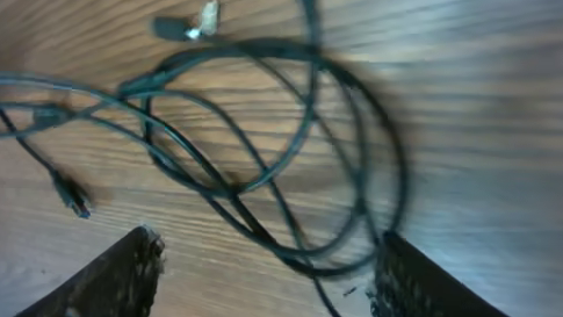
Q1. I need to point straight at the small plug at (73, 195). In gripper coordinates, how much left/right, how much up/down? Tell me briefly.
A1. Move 15.3 cm left and 10.6 cm down.

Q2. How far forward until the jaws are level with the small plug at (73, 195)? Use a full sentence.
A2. Projected onto the approach axis, the distance from the fingertips to the small plug at (73, 195) comes to 16.0 cm.

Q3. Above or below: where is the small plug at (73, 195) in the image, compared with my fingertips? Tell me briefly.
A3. In the image, the small plug at (73, 195) is above the fingertips.

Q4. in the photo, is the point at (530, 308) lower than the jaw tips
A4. Yes.

